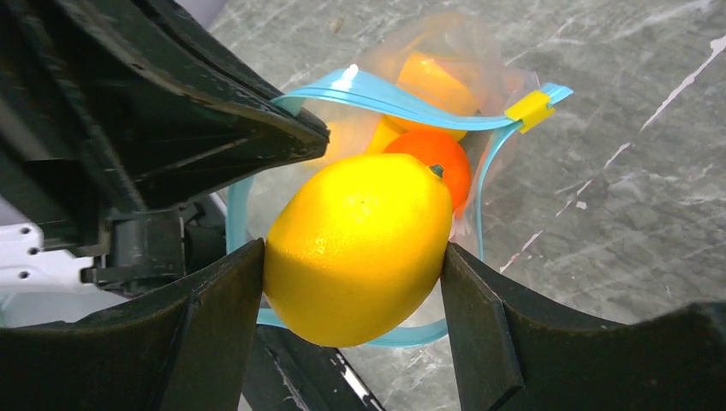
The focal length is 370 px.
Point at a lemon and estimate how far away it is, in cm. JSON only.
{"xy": [359, 235], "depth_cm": 12.1}
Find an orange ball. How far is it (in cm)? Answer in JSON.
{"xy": [430, 145], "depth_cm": 29.4}
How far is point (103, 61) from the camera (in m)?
0.098
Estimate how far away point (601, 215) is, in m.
0.303
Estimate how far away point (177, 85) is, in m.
0.104
